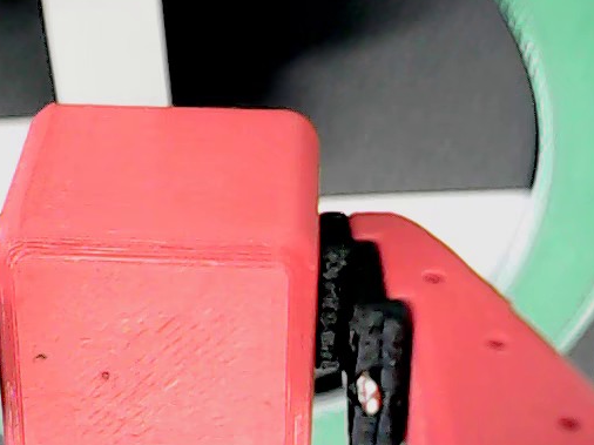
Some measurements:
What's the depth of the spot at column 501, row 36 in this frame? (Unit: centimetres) Around 6.6 centimetres.
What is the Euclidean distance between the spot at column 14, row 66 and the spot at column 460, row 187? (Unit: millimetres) Around 42 millimetres.
